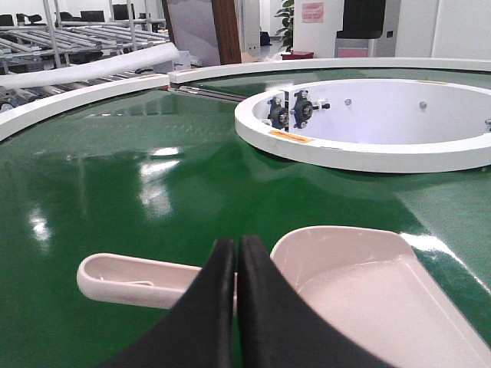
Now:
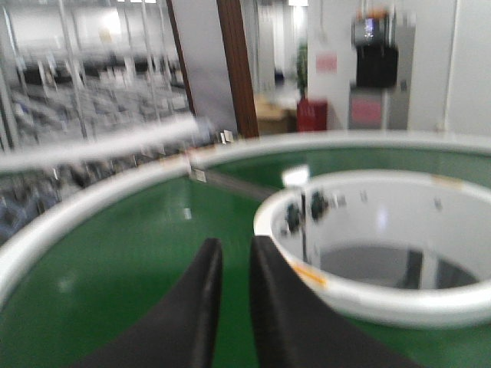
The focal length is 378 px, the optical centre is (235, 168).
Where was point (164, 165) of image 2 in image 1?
[142, 77]
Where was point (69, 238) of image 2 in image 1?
[38, 129]
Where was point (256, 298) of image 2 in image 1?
on the gripper
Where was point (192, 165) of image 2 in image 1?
[172, 78]
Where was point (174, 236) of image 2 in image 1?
[151, 126]
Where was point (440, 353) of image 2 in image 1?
[424, 190]
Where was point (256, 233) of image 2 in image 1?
[237, 115]
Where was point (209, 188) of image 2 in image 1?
[189, 97]
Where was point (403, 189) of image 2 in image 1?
[389, 90]
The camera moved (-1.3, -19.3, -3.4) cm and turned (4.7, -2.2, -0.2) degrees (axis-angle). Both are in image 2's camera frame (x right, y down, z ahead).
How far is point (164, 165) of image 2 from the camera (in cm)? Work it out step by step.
Same point in image 1: (142, 77)
Lens distortion: small
Corrected for the turn = (142, 77) rotated by (-4.7, 2.2, 0.2) degrees = (159, 110)
Parallax in y = 110 − 165 = -55 px
Pixels from centre = 110 − 168 = -58 px
Depth = (focal length × move down − pixels from centre × move ahead) ÷ parallax = (378 × (-19.3) − (-58) × (-3.4)) ÷ (-55) = (-7295.4 − 197.2) ÷ (-55) = -7492.6 ÷ (-55) = 136.2 cm
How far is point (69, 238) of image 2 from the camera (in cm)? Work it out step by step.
Same point in image 1: (38, 129)
Lens distortion: small
Corrected for the turn = (38, 129) rotated by (-4.7, 2.2, 0.2) degrees = (57, 160)
Parallax in y = 160 − 238 = -78 px
Pixels from centre = 160 − 168 = -8 px
Depth = (focal length × move down − pixels from centre × move ahead) ÷ parallax = (378 × (-19.3) − (-8) × (-3.4)) ÷ (-78) = (-7295.4 − 27.2) ÷ (-78) = -7322.6 ÷ (-78) = 93.9 cm
